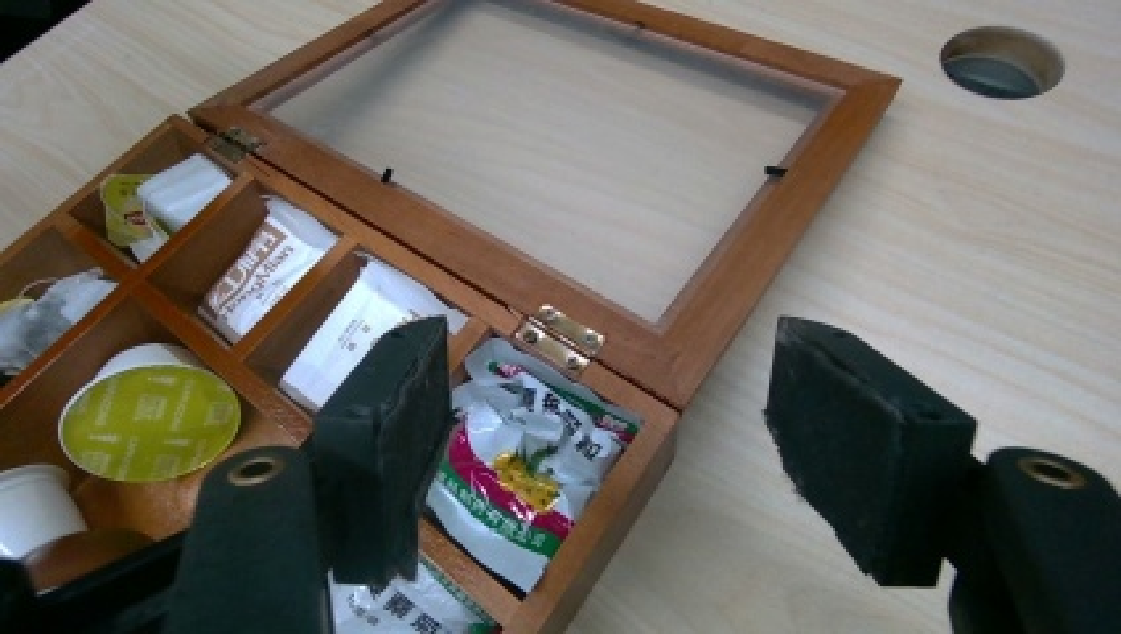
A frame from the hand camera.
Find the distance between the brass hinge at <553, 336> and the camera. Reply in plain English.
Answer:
0.175 meters.
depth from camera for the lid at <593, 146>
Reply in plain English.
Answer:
I'd say 0.277 meters.
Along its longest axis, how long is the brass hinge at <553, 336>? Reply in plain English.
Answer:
About 0.024 meters, I think.
